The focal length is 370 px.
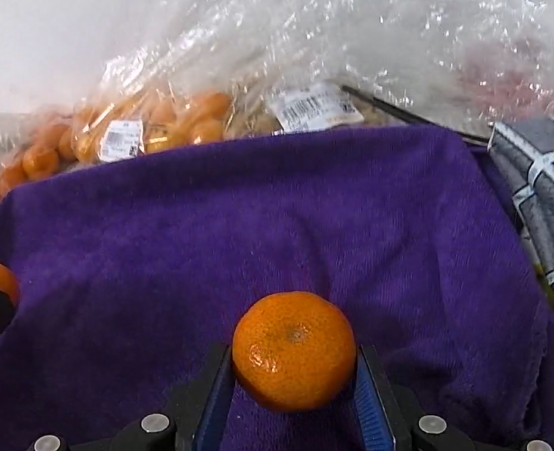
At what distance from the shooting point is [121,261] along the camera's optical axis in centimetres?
20.1

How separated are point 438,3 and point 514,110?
11.1cm

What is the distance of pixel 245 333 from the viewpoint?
110 mm

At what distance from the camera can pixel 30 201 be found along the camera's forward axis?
9.44 inches

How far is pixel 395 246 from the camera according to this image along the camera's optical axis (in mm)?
168

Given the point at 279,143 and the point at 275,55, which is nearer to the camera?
the point at 279,143

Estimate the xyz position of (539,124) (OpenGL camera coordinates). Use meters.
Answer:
(0.131, 0.054, -0.146)

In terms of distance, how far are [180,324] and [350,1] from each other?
25.9 centimetres

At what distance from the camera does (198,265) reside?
0.616 ft

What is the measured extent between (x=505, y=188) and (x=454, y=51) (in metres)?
0.143

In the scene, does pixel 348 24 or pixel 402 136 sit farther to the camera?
pixel 348 24

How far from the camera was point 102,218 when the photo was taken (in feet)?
0.763

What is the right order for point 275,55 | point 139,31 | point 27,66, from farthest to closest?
point 27,66
point 139,31
point 275,55

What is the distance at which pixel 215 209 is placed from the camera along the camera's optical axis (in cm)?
21.7

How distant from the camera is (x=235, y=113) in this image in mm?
257

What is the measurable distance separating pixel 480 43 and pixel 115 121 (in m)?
0.310

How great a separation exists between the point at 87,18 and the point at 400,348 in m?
0.413

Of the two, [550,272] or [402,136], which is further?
[402,136]

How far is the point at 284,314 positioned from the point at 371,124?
0.487 feet

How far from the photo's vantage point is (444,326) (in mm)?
130

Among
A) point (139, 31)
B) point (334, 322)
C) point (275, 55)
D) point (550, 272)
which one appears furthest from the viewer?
point (139, 31)

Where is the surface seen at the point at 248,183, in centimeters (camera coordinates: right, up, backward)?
(-1.7, 2.5, -21.6)

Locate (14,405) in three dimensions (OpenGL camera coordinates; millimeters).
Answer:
(-141, -90, -139)
